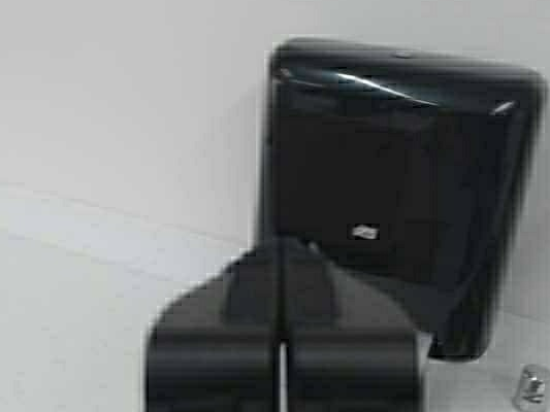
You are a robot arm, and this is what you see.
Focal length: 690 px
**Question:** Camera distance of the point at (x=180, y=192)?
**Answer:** About 1.046m

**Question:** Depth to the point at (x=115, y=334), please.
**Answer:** About 0.945m

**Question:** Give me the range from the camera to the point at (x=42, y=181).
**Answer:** About 1.148m

